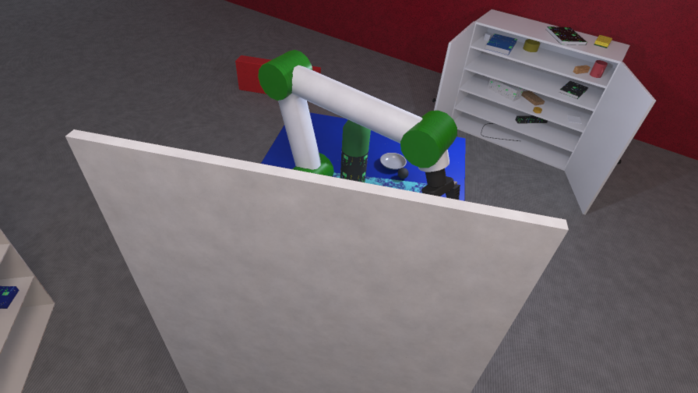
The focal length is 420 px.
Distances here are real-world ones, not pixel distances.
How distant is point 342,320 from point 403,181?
29.95 inches

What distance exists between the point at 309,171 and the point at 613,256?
1.858 m

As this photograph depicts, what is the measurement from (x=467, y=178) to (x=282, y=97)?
180.0 centimetres

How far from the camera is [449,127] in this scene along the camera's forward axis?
3.276 feet

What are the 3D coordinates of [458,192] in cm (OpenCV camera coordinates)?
(28.9, -0.9, 110.7)

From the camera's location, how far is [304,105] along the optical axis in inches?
46.04

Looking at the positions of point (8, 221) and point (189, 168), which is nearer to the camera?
point (189, 168)

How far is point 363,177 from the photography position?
1419mm

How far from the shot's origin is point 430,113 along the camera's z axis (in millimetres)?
1023

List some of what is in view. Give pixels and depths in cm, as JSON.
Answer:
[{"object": "bottle", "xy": [354, 151], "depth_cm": 132.7}, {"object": "bowl", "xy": [393, 161], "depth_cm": 158.7}]

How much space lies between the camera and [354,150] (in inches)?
52.15

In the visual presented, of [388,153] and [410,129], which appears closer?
[410,129]

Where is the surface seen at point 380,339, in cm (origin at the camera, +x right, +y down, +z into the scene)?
(6.5, 29.2, 85.9)

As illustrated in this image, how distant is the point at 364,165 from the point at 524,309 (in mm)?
1151

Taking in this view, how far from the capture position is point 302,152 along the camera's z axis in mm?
1231

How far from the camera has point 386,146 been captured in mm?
1662

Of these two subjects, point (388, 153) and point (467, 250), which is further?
point (388, 153)

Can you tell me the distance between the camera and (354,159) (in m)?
1.348
